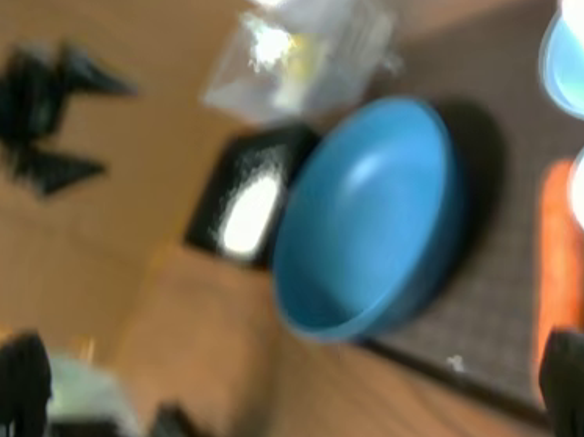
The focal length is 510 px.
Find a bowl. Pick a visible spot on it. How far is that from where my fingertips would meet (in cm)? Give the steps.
Where the fingertips would meet: pixel (282, 374), depth: about 9.5 cm
Bowl: pixel (373, 220), depth: about 44.6 cm
Ahead = object depth - fingertip depth = 44.6 - 9.5 = 35.1 cm
Right of the fingertips: about 7.9 cm
Down from the fingertips: about -0.6 cm
Total distance = sqrt(ahead^2 + right^2 + down^2) = sqrt(35.1^2 + 7.9^2 + (-0.6)^2) = 36.0 cm
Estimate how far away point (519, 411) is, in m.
0.27
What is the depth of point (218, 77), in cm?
79.9
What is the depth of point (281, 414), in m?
0.44
